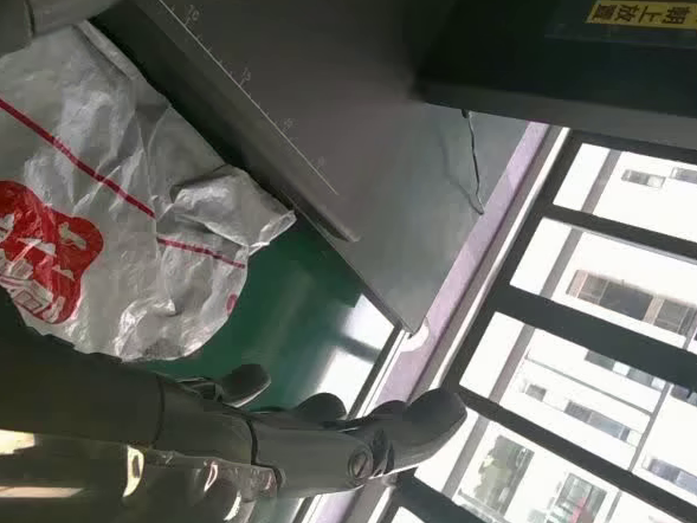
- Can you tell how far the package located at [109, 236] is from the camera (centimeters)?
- Roughly 30.9 centimeters
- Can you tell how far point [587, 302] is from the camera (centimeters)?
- Roughly 298.0 centimeters
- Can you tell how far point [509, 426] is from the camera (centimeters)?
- Roughly 282.7 centimeters
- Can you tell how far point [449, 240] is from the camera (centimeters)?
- Roughly 68.5 centimeters
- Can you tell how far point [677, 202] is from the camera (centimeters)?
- Roughly 304.6 centimeters
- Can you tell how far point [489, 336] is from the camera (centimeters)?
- Roughly 309.6 centimeters
